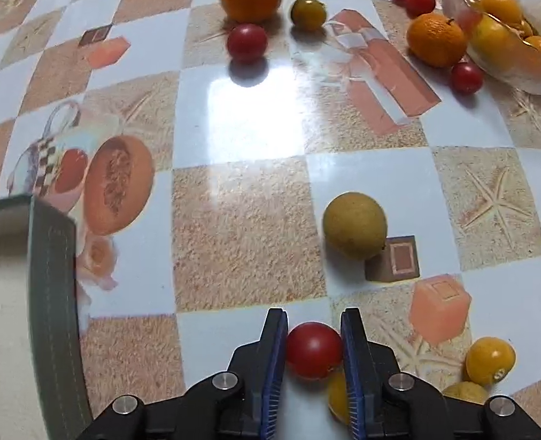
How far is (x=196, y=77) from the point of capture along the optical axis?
0.170 metres

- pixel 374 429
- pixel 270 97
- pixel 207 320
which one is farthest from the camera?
pixel 270 97

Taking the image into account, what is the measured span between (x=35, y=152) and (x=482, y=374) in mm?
258

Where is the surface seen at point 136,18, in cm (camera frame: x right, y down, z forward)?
(-10.2, -14.5, 19.4)

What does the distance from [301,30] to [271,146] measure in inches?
3.48

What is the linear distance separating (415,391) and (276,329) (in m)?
0.049

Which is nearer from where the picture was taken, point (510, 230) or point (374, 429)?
point (374, 429)

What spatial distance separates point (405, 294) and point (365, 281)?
1.9 cm

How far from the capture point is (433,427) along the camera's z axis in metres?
0.054

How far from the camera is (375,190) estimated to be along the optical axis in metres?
0.145

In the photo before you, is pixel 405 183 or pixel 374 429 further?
pixel 405 183

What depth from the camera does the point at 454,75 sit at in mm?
158

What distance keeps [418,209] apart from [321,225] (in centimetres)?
4.7

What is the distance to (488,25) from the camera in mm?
133

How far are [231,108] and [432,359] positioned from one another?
15.3 cm

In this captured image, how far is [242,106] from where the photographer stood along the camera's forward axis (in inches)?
6.38

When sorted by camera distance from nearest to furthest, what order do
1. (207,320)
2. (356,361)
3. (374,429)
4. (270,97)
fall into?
(374,429) → (356,361) → (207,320) → (270,97)

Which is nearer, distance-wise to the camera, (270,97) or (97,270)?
(97,270)

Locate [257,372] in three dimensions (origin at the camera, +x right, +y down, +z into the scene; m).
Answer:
(-0.004, 0.041, 0.083)

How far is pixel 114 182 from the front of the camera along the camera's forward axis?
0.151 metres

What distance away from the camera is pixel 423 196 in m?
0.144

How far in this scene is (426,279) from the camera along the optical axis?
0.131 metres

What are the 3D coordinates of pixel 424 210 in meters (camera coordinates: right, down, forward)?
(0.071, -0.005, 0.141)
